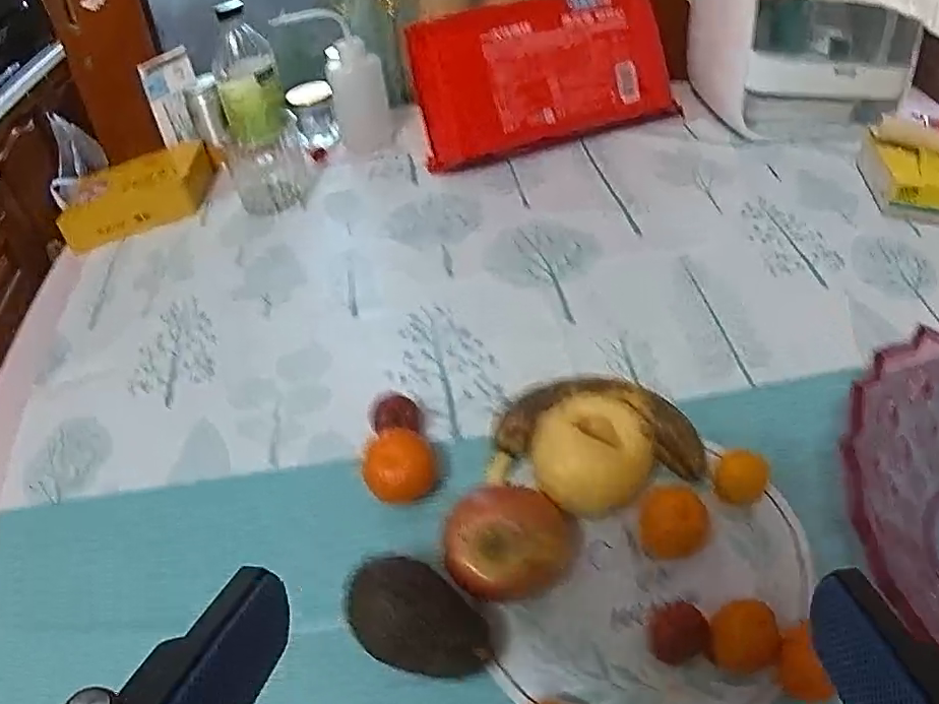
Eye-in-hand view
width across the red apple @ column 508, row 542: 2.7 in
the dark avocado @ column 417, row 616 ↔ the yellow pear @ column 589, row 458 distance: 4.7 in
